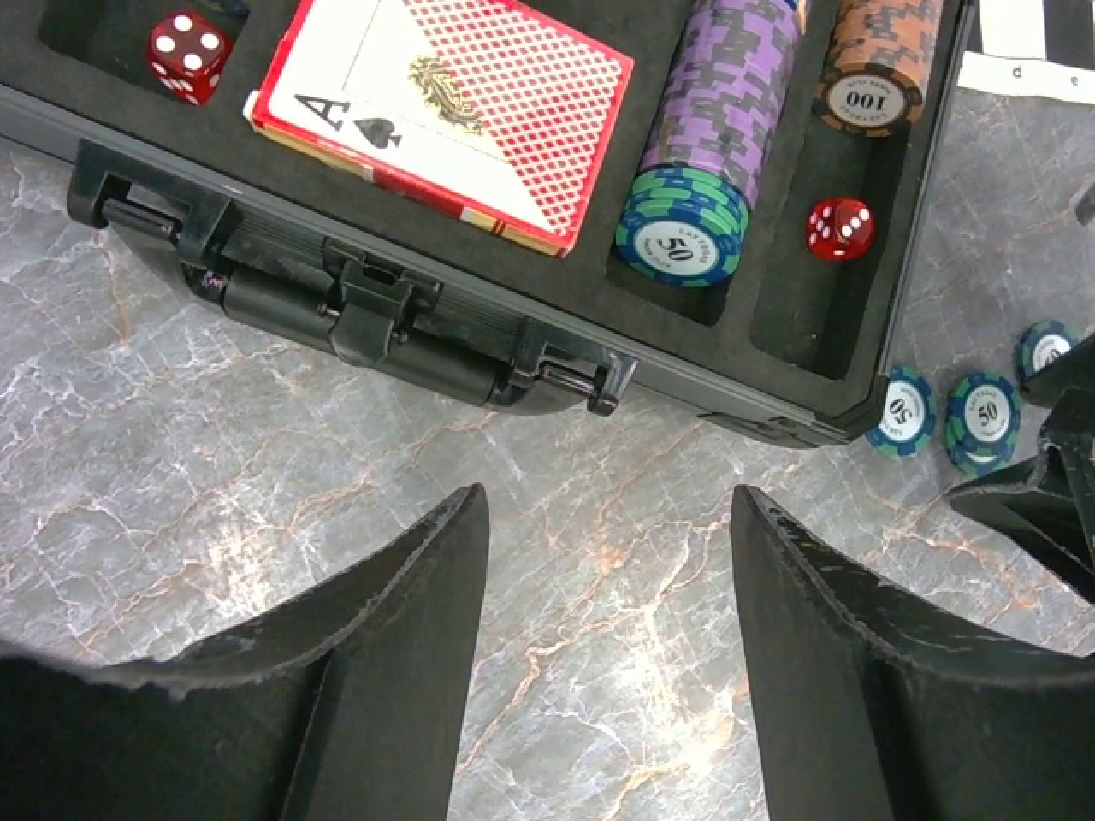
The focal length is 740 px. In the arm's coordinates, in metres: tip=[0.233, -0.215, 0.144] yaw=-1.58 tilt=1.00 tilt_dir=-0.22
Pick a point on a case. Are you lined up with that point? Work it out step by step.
Case: at (447, 342)
Going straight down, the gripper lands at: (505, 491)
Error right in the picture ≈ -0.023 m
Error up in the picture ≈ 0.050 m
Picture right, in the arm's axes = (cos(yaw), sin(yaw)) = (cos(-1.58), sin(-1.58)) = (-0.009, -1.000)
Picture up, in the arm's axes = (-sin(yaw), cos(yaw)) = (1.000, -0.009)
Move = error right × picture right + error up × picture up = -0.023 × (-0.009, -1.000) + 0.050 × (1.000, -0.009) = (0.050, 0.023) m
Target = tip + move = (0.233, -0.215) + (0.050, 0.023) = (0.283, -0.192) m
Distance to move = √(0.050² + 0.023²) = 0.055 m
Lined up (within 0.02 m)? 0.055 ≥ 0.02, so no
